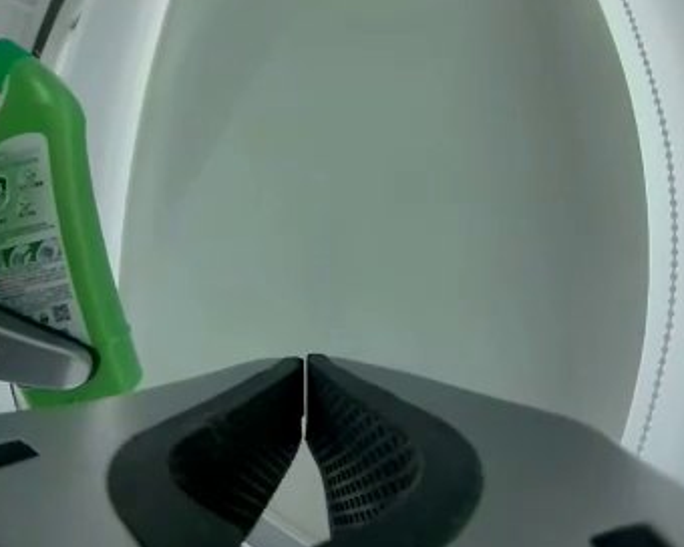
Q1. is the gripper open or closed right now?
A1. The gripper is closed, with its fingertips meeting.

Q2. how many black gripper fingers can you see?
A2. Two fingers

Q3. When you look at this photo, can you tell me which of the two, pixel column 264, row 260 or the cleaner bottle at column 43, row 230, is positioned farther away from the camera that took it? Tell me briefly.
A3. Pixel column 264, row 260.

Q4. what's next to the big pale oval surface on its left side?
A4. A green bottle with a printed label is next to it on the left.

